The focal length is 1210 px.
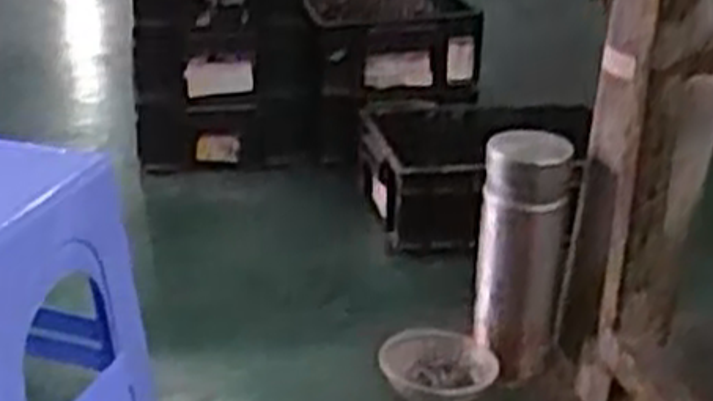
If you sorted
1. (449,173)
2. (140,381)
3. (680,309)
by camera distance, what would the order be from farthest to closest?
(449,173), (680,309), (140,381)

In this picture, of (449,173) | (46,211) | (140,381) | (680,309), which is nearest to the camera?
(46,211)

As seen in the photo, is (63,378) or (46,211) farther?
(63,378)

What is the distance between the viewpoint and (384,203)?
1.722 meters

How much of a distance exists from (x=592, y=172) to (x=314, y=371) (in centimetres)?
37.6

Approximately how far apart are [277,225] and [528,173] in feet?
1.873

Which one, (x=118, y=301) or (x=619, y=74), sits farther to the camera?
(x=619, y=74)

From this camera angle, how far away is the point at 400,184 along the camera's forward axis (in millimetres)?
1623

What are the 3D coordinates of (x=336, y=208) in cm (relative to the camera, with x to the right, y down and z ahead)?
(-3.1, 1.2, 177.2)

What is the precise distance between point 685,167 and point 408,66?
2.395ft

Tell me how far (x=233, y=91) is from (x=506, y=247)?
27.63 inches

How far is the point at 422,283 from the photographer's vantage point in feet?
5.021

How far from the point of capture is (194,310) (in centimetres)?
152.4

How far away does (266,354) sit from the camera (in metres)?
1.325

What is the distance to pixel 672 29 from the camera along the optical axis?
102.6 cm

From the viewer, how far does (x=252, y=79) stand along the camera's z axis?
1864mm

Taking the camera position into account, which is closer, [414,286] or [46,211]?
[46,211]

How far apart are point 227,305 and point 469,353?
1.209 ft

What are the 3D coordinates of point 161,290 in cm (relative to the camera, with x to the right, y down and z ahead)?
(-24.9, 11.5, 153.1)

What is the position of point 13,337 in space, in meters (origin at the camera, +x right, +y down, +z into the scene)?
(-0.271, 0.109, 0.933)

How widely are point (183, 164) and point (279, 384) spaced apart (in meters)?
0.706

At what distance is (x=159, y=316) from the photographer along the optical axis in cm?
152.1

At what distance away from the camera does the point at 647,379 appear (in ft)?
3.371
